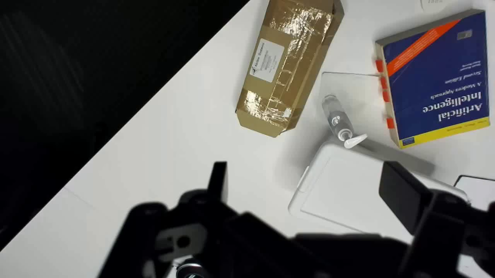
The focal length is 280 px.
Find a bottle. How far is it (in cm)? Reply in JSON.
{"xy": [339, 121], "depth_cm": 55.8}
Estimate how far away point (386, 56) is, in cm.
55.8
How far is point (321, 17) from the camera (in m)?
0.519
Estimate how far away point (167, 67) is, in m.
1.435
